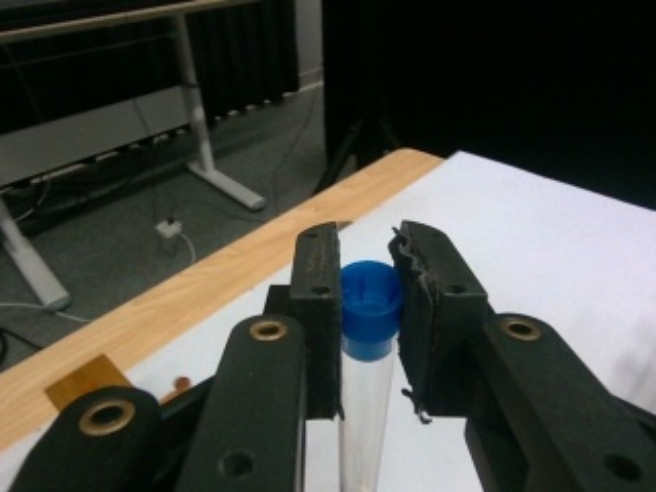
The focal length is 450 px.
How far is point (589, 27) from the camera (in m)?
0.874
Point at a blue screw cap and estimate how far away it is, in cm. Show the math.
Position in the image: (374, 298)
Endpoints: (371, 261), (371, 359)
Apparent size = 359 − 261 = 98 px
Real size ≈ 2.1 cm
Distance from the camera = focal length × real size ÷ apparent size = 450 × 2.1 ÷ 98 = 9.6 cm
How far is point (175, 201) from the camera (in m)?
1.757
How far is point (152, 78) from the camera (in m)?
1.886
